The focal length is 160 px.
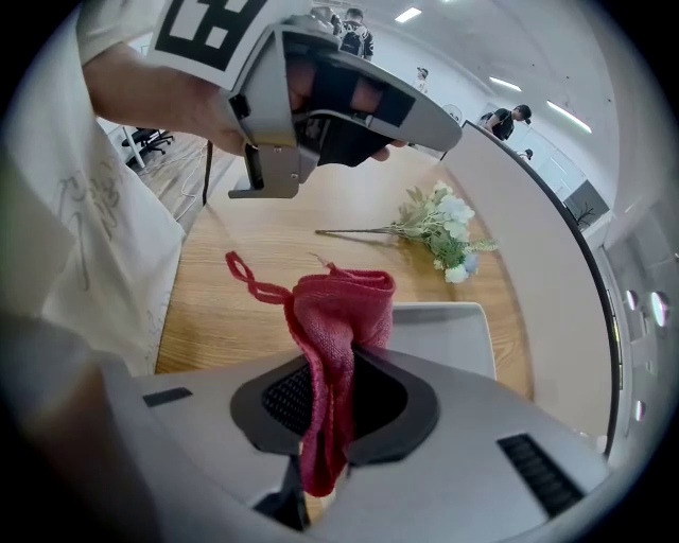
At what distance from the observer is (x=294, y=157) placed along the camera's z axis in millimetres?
93

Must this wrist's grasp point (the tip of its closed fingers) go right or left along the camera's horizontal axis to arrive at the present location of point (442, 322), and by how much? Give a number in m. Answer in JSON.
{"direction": "right", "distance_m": 0.115}

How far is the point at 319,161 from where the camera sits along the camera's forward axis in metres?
0.138

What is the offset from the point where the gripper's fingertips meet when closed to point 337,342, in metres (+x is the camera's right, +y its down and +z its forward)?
(0.005, -0.009, -0.016)

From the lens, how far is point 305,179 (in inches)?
4.53

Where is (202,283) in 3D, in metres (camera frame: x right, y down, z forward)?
(-0.192, 0.022, 0.180)

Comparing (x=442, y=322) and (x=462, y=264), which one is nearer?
(x=442, y=322)

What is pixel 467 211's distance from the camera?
22.0 cm

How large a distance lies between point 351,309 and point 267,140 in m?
0.110

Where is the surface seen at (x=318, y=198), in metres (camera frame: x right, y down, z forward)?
(-0.044, -0.137, 0.302)

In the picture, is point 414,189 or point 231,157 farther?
point 414,189

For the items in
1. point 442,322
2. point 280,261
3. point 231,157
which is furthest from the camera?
point 231,157

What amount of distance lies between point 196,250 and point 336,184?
30.3cm

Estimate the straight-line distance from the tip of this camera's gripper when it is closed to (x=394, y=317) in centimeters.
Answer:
6.2

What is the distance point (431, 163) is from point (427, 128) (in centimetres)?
71.5

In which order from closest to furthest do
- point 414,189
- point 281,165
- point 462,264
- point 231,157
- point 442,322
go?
point 281,165, point 442,322, point 462,264, point 231,157, point 414,189

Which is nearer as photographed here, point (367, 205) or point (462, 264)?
point (462, 264)

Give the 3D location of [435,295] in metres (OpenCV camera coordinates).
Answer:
(0.171, 0.050, 0.265)

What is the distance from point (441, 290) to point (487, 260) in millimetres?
251

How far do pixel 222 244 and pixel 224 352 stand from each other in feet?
0.513

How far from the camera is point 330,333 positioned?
92 millimetres

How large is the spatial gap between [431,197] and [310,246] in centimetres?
26.7

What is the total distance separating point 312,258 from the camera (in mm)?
240

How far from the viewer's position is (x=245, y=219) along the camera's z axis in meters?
0.243

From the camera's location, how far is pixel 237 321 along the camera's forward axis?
17.4cm

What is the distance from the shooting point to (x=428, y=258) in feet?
0.983

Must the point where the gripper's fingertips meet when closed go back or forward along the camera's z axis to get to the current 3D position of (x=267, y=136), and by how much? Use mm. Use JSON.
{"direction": "back", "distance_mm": 41}
